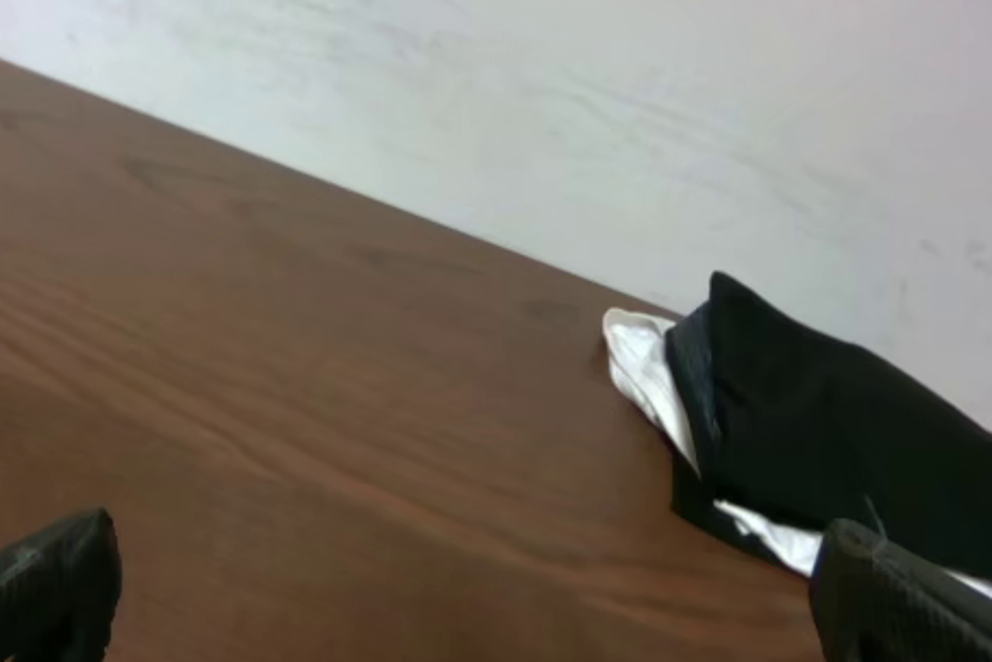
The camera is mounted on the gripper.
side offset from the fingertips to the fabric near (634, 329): 0.119 m to the right.
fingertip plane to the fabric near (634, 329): 0.389 m.
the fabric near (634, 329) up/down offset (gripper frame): 0.150 m down.
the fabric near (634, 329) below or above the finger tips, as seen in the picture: Above.
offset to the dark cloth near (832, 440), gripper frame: 0.202 m to the right; 0.154 m down; 0.256 m forward.
